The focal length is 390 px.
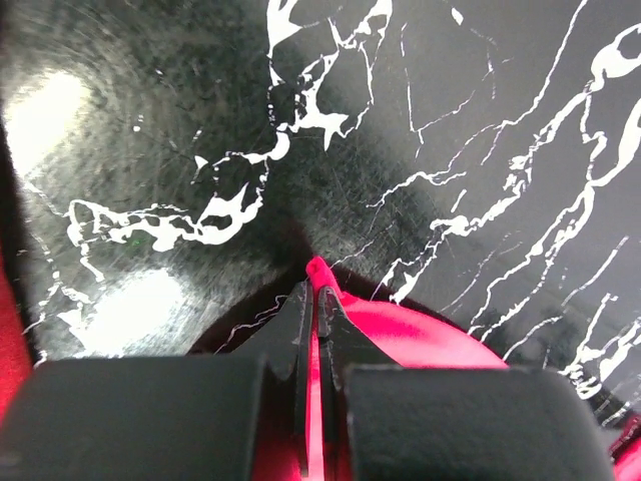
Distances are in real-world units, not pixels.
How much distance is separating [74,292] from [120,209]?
36 millimetres

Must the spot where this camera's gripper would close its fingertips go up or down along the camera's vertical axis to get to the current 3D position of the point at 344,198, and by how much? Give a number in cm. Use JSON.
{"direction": "up", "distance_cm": 3.8}

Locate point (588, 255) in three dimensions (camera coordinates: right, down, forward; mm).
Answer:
(153, 6, 222)

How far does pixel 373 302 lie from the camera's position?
18.4 centimetres

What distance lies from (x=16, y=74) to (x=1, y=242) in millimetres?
53

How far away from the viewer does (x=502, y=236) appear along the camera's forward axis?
0.195m

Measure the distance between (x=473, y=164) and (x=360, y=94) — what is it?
6.3 centimetres

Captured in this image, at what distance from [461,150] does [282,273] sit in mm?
93

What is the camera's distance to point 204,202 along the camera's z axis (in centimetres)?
14.2

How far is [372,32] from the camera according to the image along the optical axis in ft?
0.453

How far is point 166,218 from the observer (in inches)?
5.51

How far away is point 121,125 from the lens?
12.4 centimetres

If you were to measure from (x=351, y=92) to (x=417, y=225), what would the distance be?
6.6 centimetres

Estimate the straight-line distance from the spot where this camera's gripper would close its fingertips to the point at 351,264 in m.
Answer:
0.029

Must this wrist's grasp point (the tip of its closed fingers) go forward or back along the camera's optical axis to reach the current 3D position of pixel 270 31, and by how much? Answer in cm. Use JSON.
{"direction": "back", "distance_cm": 2.1}

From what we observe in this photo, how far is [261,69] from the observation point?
0.431ft

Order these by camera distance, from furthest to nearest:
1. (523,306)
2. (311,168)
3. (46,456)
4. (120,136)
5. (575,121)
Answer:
1. (523,306)
2. (575,121)
3. (311,168)
4. (120,136)
5. (46,456)

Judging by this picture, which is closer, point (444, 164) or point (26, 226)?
point (26, 226)

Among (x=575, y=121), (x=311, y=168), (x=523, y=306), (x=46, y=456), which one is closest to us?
(x=46, y=456)

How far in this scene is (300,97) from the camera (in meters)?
0.139

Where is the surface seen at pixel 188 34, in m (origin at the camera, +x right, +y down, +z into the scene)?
(-0.042, -0.065, 0.121)

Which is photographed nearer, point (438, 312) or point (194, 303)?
point (194, 303)

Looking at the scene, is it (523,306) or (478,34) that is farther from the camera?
(523,306)

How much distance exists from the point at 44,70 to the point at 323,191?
0.097 meters

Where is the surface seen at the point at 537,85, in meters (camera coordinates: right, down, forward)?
(0.094, -0.069, 0.168)

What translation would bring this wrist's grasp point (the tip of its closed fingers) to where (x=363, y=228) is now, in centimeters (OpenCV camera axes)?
(1.9, -2.6, 1.8)

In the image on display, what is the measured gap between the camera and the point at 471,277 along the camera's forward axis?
199 mm
